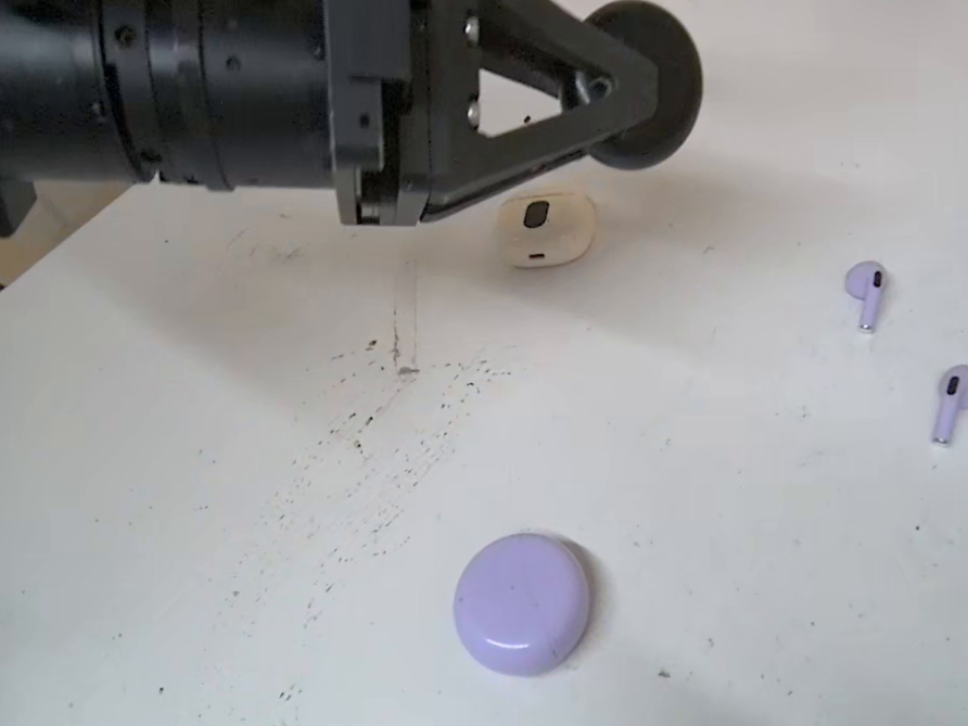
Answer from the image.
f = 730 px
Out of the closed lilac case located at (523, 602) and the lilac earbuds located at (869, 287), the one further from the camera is the lilac earbuds.
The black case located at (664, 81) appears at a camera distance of 24.7 cm.
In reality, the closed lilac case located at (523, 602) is 4.9 cm wide.
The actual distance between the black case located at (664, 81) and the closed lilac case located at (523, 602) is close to 17.3 cm.
